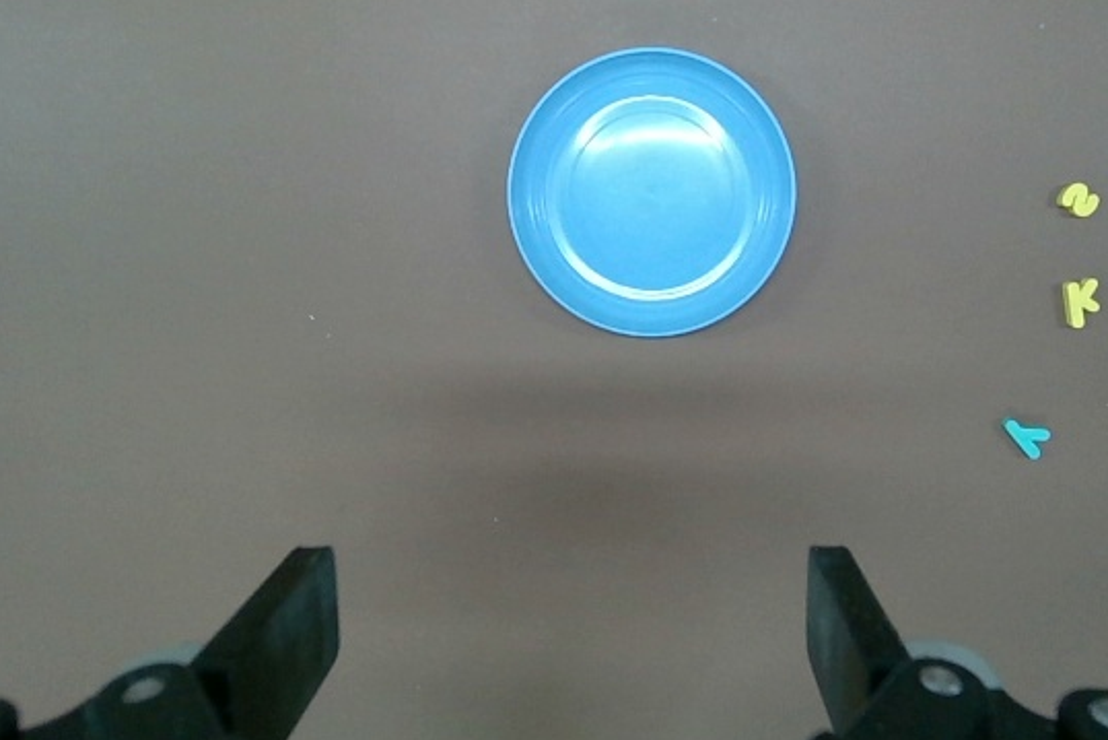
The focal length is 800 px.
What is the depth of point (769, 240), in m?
0.553
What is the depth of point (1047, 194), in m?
0.563
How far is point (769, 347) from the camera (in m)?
0.578
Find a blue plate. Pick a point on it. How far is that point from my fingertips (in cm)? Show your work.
Where the fingertips would meet: at (574, 564), depth ≈ 16.4 cm
Blue plate: at (651, 176), depth ≈ 56.1 cm
Ahead = object depth − fingertip depth = 56.1 − 16.4 = 39.7 cm
Right of the fingertips ≈ 3.0 cm
Down from the fingertips ≈ -12.3 cm
Straight-line distance = √(ahead² + right² + down²) = √(39.7² + 3.0² + (-12.3)²) = 41.7 cm
